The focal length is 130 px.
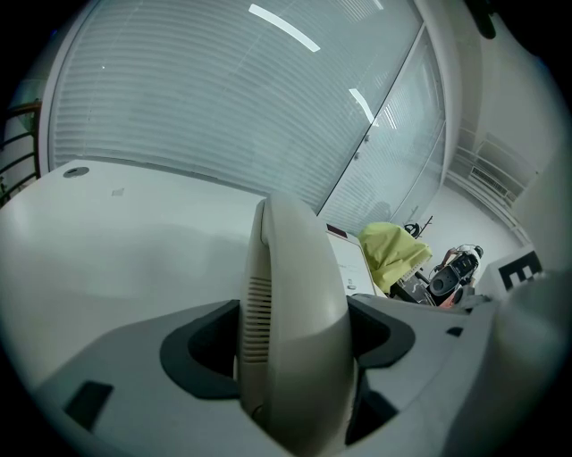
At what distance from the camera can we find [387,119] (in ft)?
1.510

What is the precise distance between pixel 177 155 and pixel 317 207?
0.577 m

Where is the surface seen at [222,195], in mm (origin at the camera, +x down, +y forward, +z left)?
(-85, 316, 163)

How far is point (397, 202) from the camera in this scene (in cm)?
107.8

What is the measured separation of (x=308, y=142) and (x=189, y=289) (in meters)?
0.506

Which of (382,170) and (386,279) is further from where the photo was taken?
(382,170)

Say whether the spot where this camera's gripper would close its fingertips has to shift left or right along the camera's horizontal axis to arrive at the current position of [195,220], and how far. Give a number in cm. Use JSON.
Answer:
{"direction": "left", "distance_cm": 16.3}

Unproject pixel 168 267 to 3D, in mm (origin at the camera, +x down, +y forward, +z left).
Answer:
(42, 119, 133)

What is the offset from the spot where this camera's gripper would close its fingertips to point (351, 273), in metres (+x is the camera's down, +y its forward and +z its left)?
(-0.003, 0.033, -0.066)

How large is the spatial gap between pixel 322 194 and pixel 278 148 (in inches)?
11.57

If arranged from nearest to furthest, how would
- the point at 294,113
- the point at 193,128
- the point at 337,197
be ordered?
the point at 193,128
the point at 294,113
the point at 337,197

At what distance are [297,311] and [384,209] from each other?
1.297 meters

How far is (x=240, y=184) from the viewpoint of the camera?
0.412m

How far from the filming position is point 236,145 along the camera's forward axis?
0.333m

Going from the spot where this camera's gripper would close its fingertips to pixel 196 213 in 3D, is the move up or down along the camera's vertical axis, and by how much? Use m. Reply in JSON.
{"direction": "up", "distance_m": 0.082}

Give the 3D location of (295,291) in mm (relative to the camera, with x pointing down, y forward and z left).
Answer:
(34, 71, -4)

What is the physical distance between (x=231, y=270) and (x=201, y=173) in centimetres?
32.6

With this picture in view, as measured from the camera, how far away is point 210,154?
0.317 meters

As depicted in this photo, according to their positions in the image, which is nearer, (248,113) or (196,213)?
(196,213)

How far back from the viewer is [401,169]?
78.0 centimetres

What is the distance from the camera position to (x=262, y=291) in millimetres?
89

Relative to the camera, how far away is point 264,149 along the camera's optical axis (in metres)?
0.375

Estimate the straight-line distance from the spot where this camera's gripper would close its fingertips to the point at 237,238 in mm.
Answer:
150

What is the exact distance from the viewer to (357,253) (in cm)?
16.6

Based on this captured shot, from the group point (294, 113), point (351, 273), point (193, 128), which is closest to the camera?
point (351, 273)

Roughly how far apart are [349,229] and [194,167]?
37.64 inches
